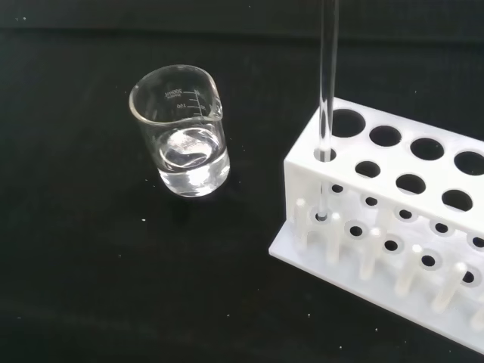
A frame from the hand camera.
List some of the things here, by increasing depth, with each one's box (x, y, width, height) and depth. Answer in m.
1. white test tube rack: [269, 98, 215, 256]; 0.372 m
2. glass beaker: [129, 65, 101, 132]; 0.408 m

